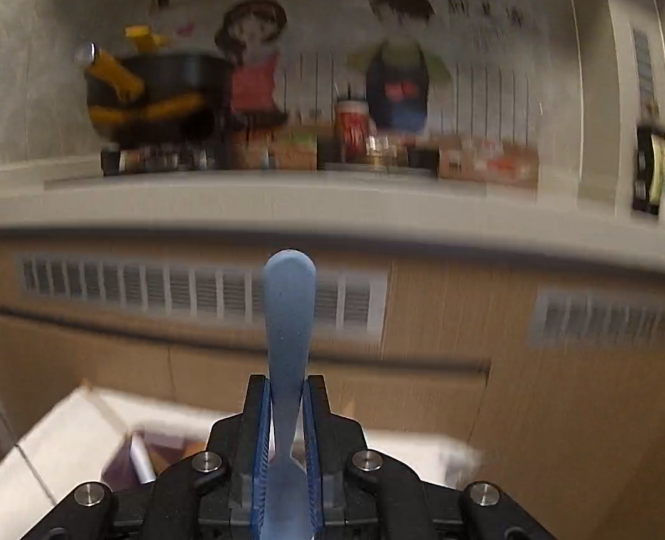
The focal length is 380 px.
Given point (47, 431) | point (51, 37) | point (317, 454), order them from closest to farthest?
point (317, 454)
point (47, 431)
point (51, 37)

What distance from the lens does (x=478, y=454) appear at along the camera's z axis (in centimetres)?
49.6

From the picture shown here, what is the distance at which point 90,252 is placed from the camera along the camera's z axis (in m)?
0.465

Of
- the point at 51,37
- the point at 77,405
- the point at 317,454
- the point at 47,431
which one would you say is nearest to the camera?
the point at 317,454

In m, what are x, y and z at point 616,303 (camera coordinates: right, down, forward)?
(0.392, 0.039, 0.420)

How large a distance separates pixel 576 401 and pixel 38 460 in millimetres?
752

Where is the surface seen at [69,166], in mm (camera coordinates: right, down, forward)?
(-679, -284, 810)

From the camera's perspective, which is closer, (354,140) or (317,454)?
(317,454)

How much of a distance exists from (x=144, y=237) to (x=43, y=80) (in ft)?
2.137

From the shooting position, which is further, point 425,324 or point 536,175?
point 536,175

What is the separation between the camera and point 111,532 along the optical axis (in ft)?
0.179

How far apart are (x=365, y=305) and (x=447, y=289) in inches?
3.90

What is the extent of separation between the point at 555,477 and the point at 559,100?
0.905m

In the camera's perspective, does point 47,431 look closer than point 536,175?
Yes

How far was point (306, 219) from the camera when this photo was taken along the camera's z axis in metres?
0.406

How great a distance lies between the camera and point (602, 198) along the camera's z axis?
0.790 m

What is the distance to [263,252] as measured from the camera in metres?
0.445

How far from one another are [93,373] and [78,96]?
771 millimetres

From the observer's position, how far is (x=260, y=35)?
0.869 m

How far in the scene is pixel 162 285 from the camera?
1.534ft

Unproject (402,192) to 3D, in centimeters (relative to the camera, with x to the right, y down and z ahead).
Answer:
(7.3, -7.9, 38.8)

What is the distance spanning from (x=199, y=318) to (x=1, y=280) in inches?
16.45

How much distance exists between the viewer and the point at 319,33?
86.0 cm
